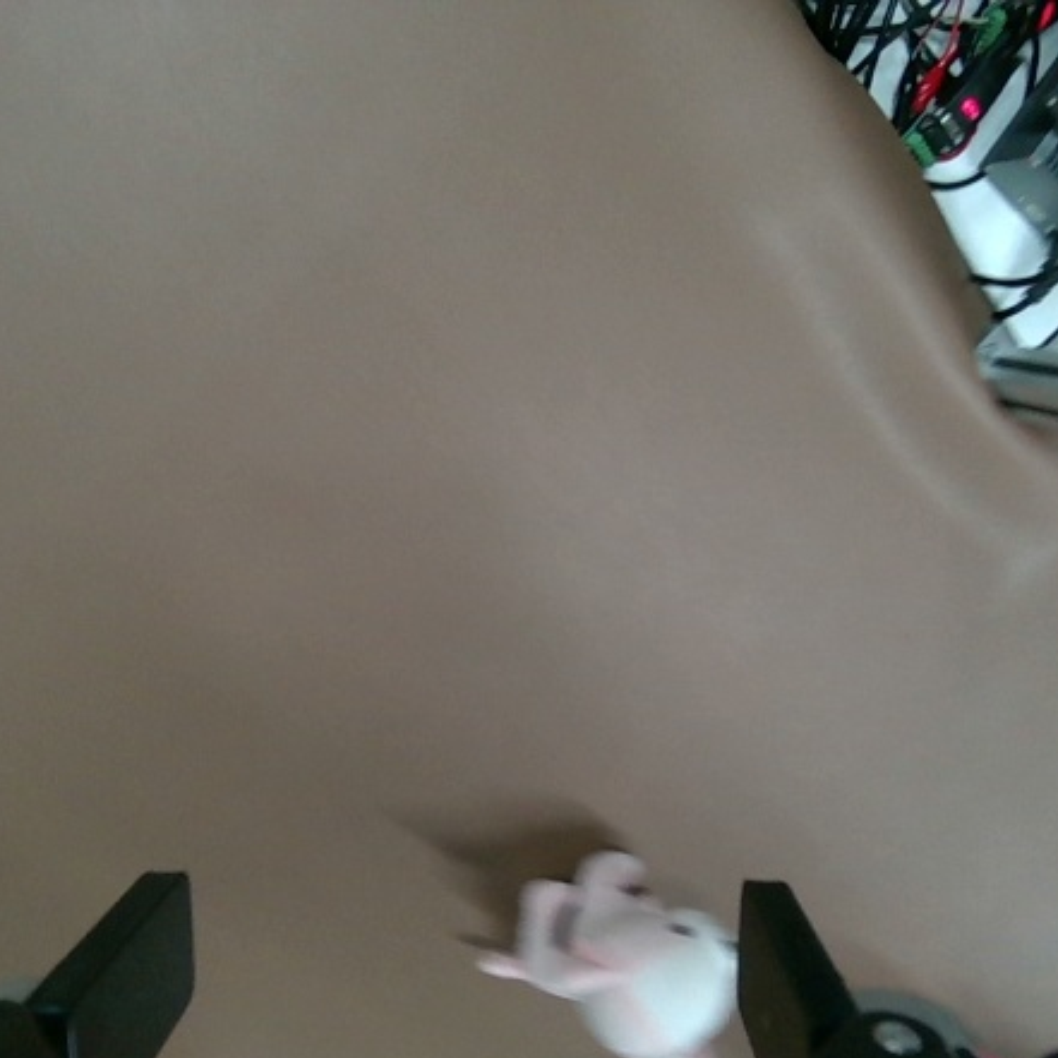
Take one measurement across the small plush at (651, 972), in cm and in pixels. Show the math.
Actual size: about 17.2 cm
Edge pixels: (524, 892), (725, 1018)
Size in pixels = sqrt((725 - 524)^2 + (1018 - 892)^2) = 237 px
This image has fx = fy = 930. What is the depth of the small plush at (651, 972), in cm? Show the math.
Depth = focal length * actual size / size in pixels = 930 * 17.2 / 237 = 67.5 cm
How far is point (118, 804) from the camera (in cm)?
63.4
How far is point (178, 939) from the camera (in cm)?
15.0
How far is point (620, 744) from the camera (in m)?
0.711
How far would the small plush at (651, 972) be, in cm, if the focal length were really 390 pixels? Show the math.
Depth = focal length * actual size / size in pixels = 390 * 17.2 / 237 = 28.3 cm
